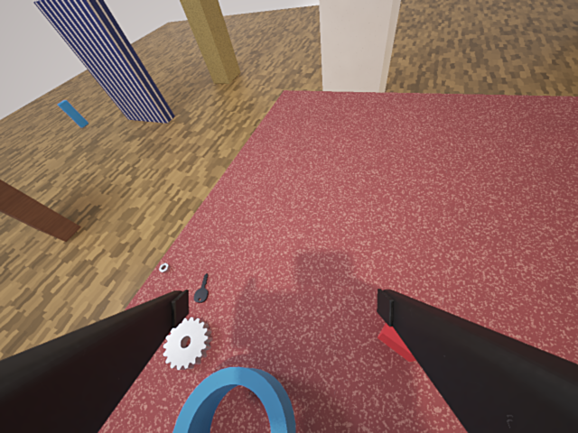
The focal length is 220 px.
camera depth of the nut at column 166, row 269:
34.5 cm
which nearer the key at column 201, row 291 vs the spot at column 123, row 291:
The key at column 201, row 291
Euclidean distance the key at column 201, row 291 to the nut at column 166, row 269:
7.5 cm
the spot at column 347, row 68 → the gear at column 180, row 341 length:
132.1 cm
lens-to-gear at column 180, row 341 distance:
27.4 cm
relative depth the spot at column 351, row 35 wrt the spot at column 328, row 182:
61.9 cm
farther from camera (the spot at column 328, row 239 vs the spot at column 216, row 161):
The spot at column 216, row 161
the spot at column 347, row 68 z distance from camera:
113.3 cm
